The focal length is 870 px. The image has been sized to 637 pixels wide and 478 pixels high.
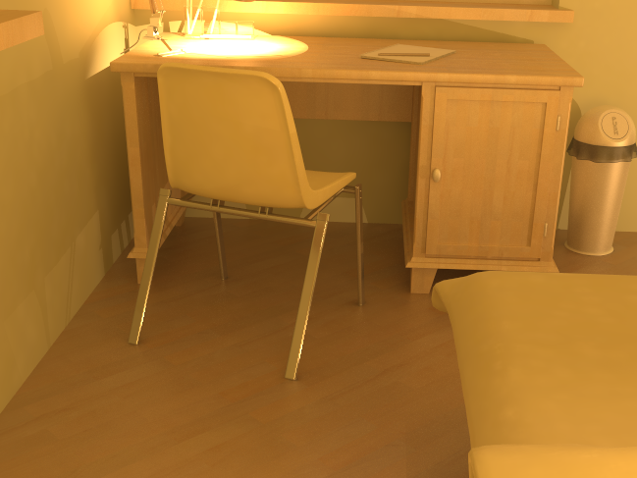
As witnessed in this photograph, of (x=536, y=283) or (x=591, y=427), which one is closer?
(x=591, y=427)

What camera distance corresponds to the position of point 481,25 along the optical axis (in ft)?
10.5

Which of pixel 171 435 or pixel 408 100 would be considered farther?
pixel 408 100

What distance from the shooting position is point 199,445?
202 centimetres

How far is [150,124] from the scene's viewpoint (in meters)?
2.87

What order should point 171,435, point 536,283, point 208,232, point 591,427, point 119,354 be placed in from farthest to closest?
point 208,232 → point 119,354 → point 171,435 → point 536,283 → point 591,427

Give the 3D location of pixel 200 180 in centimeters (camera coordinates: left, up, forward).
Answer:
(32, 16, 240)

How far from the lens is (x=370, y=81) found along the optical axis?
8.60 ft

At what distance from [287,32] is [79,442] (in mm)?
1792

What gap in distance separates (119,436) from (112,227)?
114 cm

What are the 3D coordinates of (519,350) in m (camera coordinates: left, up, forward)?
(-0.37, -0.20, 1.56)

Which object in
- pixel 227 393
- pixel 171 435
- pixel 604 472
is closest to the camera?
pixel 604 472

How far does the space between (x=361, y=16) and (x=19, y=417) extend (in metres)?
1.88

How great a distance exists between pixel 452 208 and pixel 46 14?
4.25 feet

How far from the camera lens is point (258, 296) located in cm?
281

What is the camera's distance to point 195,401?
2.20 metres

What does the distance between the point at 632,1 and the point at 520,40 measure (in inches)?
16.3

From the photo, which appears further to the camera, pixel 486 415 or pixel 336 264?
pixel 336 264

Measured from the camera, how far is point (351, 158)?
134 inches

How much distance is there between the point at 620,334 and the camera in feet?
5.35

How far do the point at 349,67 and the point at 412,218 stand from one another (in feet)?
2.40

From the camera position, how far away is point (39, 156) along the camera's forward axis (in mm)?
2383

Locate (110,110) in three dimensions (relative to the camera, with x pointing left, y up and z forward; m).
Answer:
(0.70, 0.43, 3.00)
